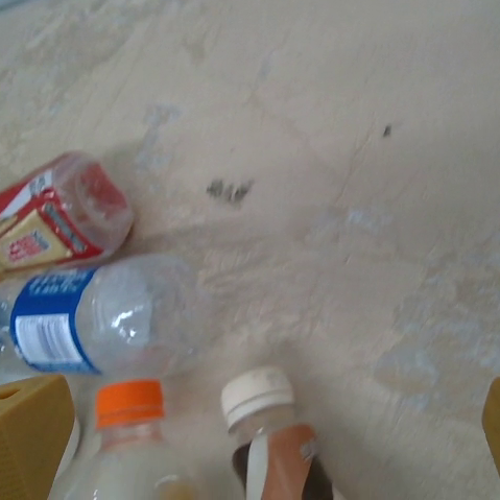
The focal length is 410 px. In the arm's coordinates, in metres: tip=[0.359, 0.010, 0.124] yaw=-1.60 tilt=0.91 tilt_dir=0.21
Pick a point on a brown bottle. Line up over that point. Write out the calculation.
Brown bottle: pixel (278, 466)
Going straight down, the gripper lands at: (348, 410)
Gap right in the picture ≈ -0.022 m
Gap up in the picture ≈ -0.021 m
Picture right, in the arm's axes = (cos(yaw), sin(yaw)) = (cos(-1.60), sin(-1.60)) = (-0.029, -1.000)
Picture up, in the arm's axes = (-sin(yaw), cos(yaw)) = (1.000, -0.029)
Move = gap right × picture right + gap up × picture up = -0.022 × (-0.029, -1.000) + (-0.021) × (1.000, -0.029) = (-0.020, 0.023) m
New position = tip + move = (0.359, 0.010) + (-0.020, 0.023) = (0.339, 0.033) m
Length of the move = √((-0.020)² + 0.023²) = 0.030 m
Lined up already (within 0.02 m)? 0.030 ≥ 0.02, so no
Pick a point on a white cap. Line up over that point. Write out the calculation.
White cap: pixel (259, 389)
Going straight down, the gripper lands at: (348, 410)
Gap right in the picture ≈ -0.033 m
Gap up in the picture ≈ 0.008 m
Picture right, in the arm's axes = (cos(yaw), sin(yaw)) = (cos(-1.60), sin(-1.60)) = (-0.029, -1.000)
Picture up, in the arm's axes = (-sin(yaw), cos(yaw)) = (1.000, -0.029)
Move = gap right × picture right + gap up × picture up = -0.033 × (-0.029, -1.000) + 0.008 × (1.000, -0.029) = (0.009, 0.033) m
New position = tip + move = (0.359, 0.010) + (0.009, 0.033) = (0.368, 0.043) m
Length of the move = √(0.009² + 0.033²) = 0.034 m
Lined up already (within 0.02 m)? 0.034 ≥ 0.02, so no
